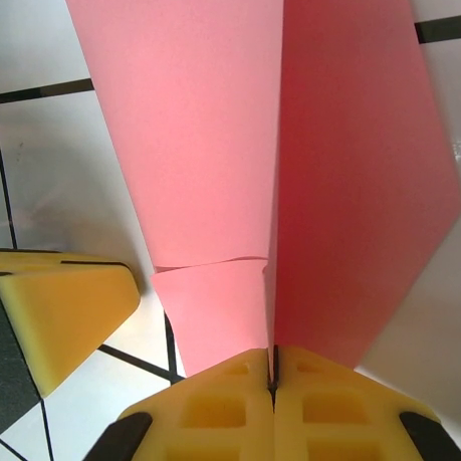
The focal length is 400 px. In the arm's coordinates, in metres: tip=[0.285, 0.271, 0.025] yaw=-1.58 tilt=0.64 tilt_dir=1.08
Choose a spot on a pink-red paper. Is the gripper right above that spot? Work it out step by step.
Pink-red paper: pixel (226, 96)
Where the gripper would land: (303, 345)
Error right in the image ≈ -0.021 m
Error up in the image ≈ 0.065 m
Image right, in the arm's axes = (cos(yaw), sin(yaw)) = (cos(-1.58), sin(-1.58)) = (-0.009, -1.000)
Image up, in the arm's axes = (-sin(yaw), cos(yaw)) = (1.000, -0.009)
Move = error right · image right + error up · image up = -0.021 · (-0.009, -1.000) + 0.065 · (1.000, -0.009) = (0.065, 0.020) m
Target = tip + move = (0.285, 0.271) + (0.065, 0.020) = (0.350, 0.291) m
Length of the move = √(0.065² + 0.020²) = 0.068 m
Lined up (within 0.02 m)? 0.068 ≥ 0.02, so no
